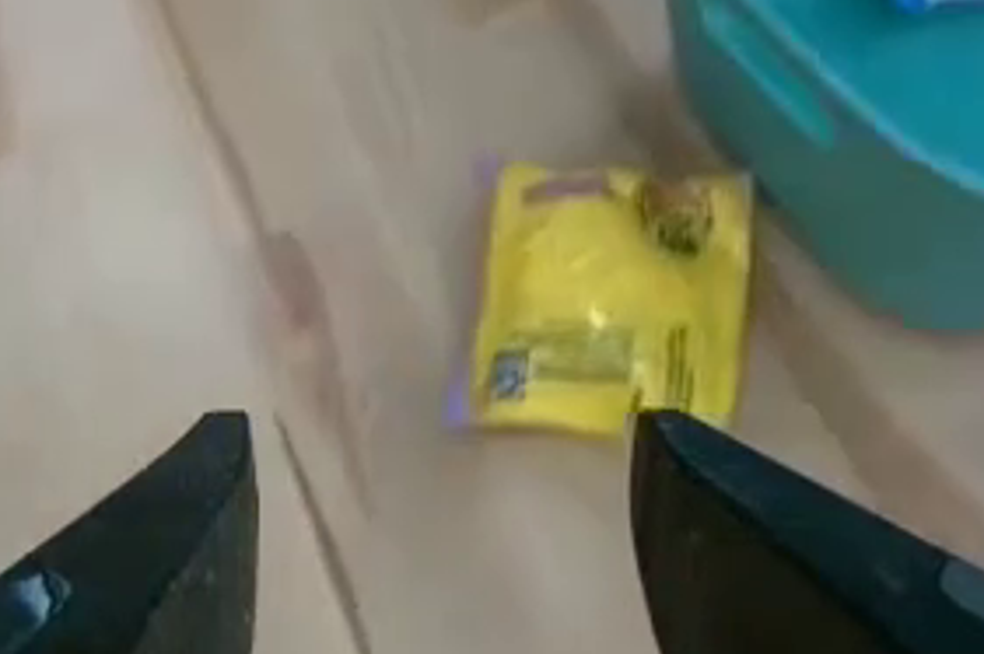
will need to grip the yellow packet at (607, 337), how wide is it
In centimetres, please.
6.3

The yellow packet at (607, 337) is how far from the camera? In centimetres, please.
26.6

